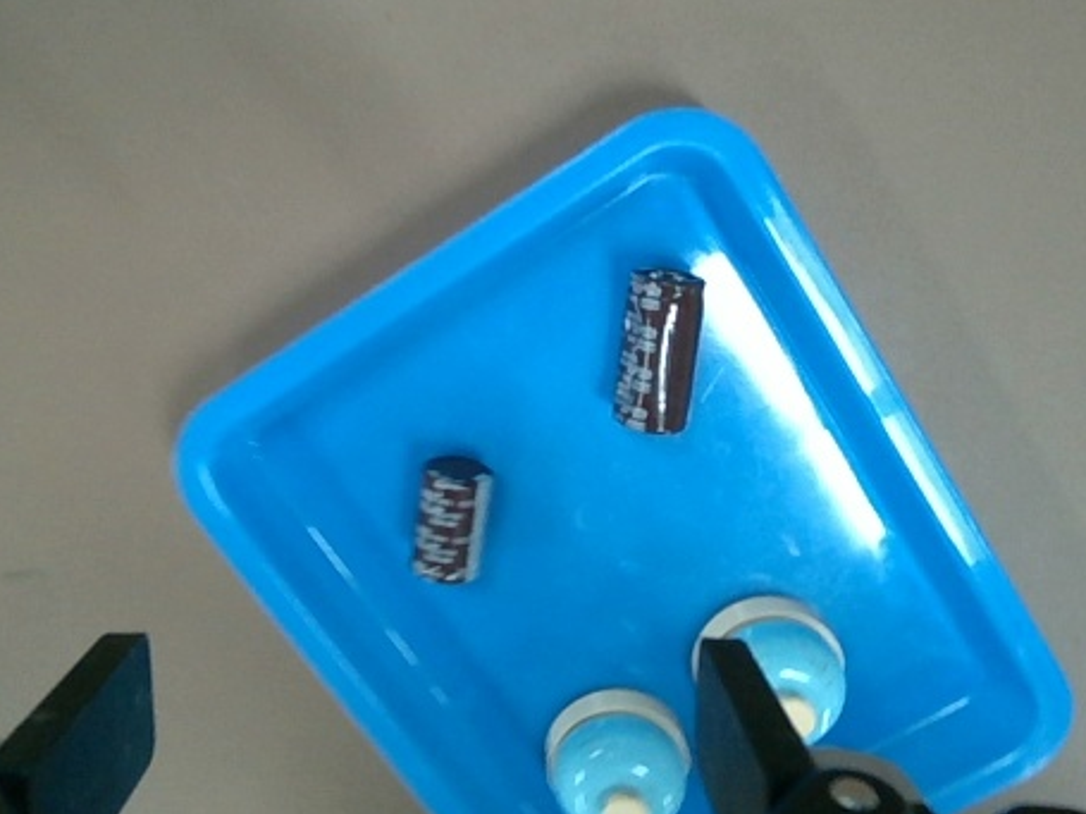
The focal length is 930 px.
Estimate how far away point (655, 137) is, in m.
0.331
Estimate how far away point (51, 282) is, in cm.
38.4
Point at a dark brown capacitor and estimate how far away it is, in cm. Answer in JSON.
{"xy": [662, 313], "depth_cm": 34.9}
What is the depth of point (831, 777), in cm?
10.8
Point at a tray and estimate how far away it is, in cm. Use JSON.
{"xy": [800, 488], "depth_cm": 39.6}
